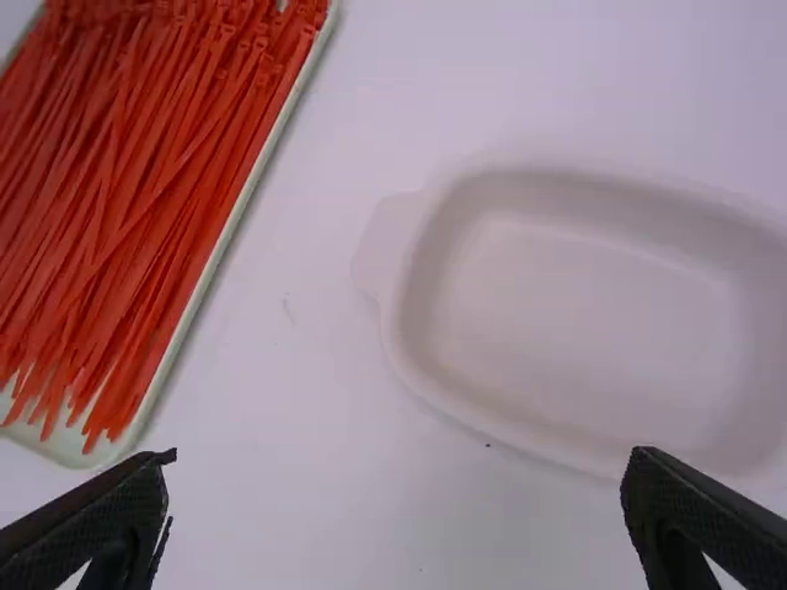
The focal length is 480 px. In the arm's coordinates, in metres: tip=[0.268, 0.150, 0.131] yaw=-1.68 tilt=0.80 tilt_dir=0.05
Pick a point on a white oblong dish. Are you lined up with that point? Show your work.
White oblong dish: pixel (577, 321)
Spot straight below the gripper: (454, 470)
Error right in the picture ≈ 0.069 m
Error up in the picture ≈ 0.075 m
Picture right, in the arm's axes = (cos(yaw), sin(yaw)) = (cos(-1.68), sin(-1.68)) = (-0.109, -0.994)
Picture up, in the arm's axes = (-sin(yaw), cos(yaw)) = (0.994, -0.109)
Move = error right * picture right + error up * picture up = 0.069 * (-0.109, -0.994) + 0.075 * (0.994, -0.109) = (0.067, -0.077) m
New position = tip + move = (0.268, 0.150) + (0.067, -0.077) = (0.335, 0.073) m
Distance to move = sqrt(0.067^2 + (-0.077)^2) = 0.102 m
Lined up (within 0.02 m)? 0.102 >= 0.02, so no
